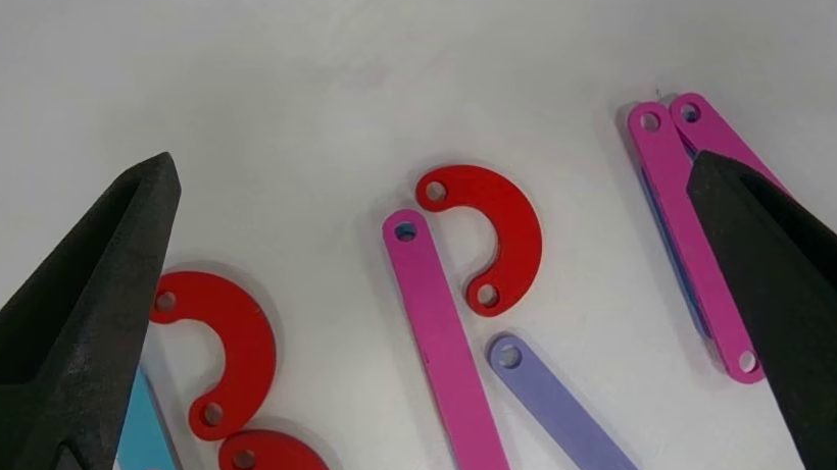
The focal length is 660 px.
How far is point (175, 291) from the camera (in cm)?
27.4
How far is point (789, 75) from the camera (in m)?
0.316
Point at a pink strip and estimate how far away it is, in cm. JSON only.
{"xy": [414, 257], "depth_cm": 28.1}
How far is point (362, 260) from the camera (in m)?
0.289
